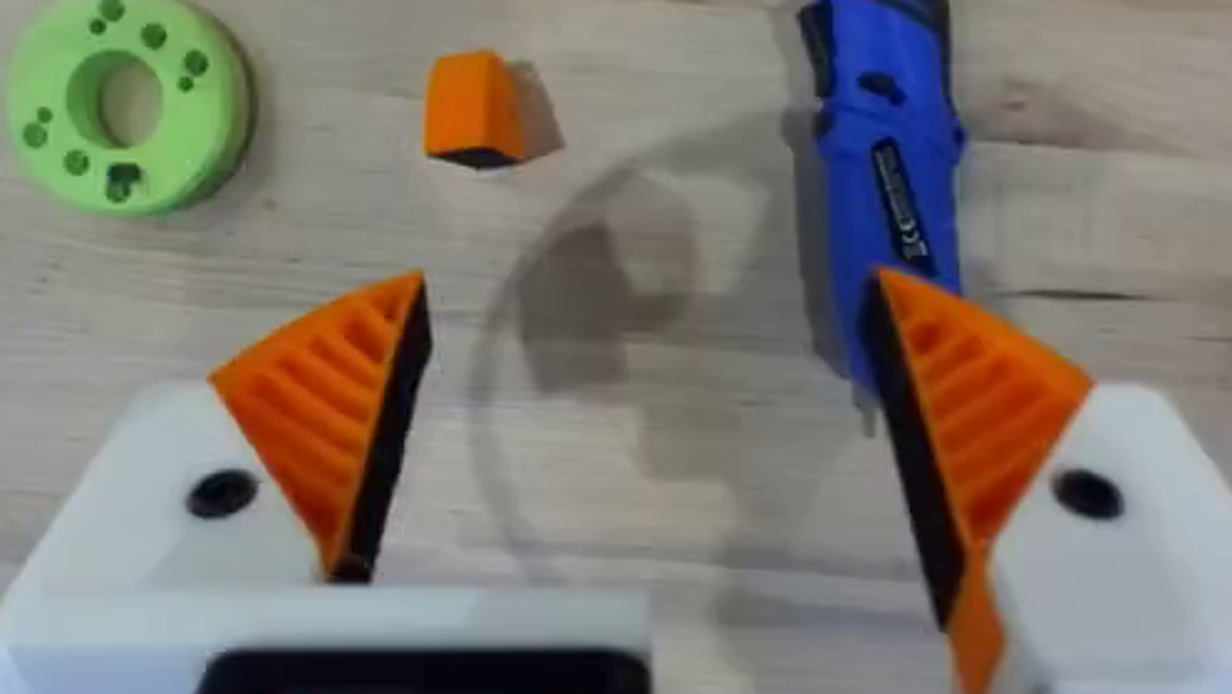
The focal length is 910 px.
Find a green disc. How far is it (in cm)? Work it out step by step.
Location: (117, 26)
Opposite edges: (8, 99), (246, 99)
Size in pixels = 246 - 8 = 238 px
Physical size ~ 9.0 cm
Distance from the camera = focal length * physical size / size in pixels = 910 * 9.0 / 238 = 34.4 cm
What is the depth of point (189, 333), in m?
0.372
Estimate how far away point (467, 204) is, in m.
0.368
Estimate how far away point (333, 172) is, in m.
0.368
